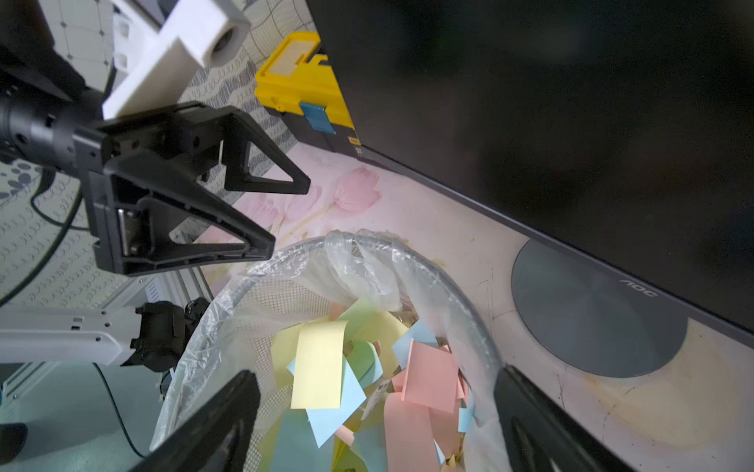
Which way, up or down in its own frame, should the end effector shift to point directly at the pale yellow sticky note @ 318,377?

down

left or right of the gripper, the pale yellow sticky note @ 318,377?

left

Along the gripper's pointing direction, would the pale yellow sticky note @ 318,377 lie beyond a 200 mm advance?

no

